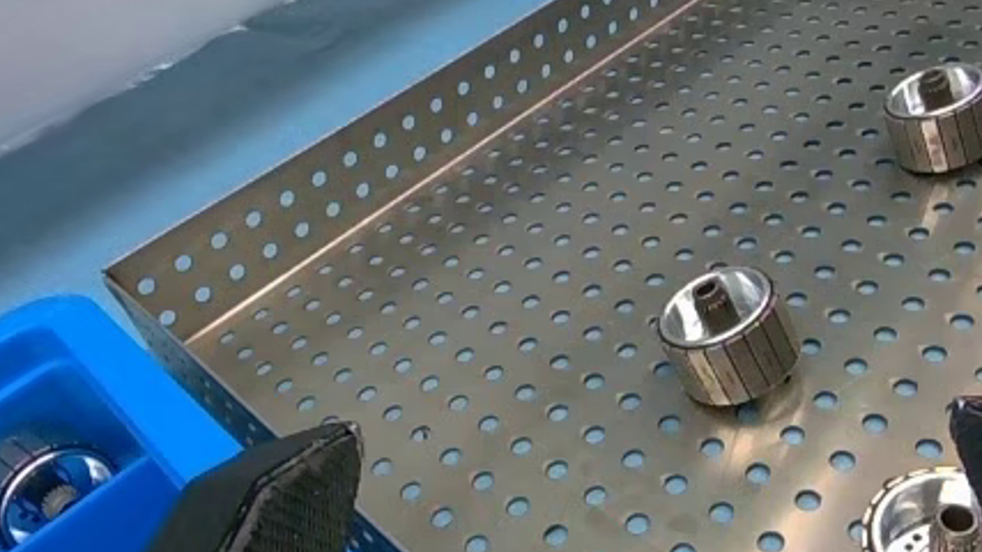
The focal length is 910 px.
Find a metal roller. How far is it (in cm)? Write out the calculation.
Location: (730, 339)
Opposite edges: (700, 276), (755, 397)
Apparent span = √((755 − 700)² + (397 − 276)²) = 133 px
Actual span ≈ 3.7 cm
Distance from the camera = focal length × actual span ÷ apparent span = 910 × 3.7 ÷ 133 = 25.3 cm
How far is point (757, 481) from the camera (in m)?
0.234
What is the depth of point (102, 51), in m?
0.533
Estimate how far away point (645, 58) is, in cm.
42.0
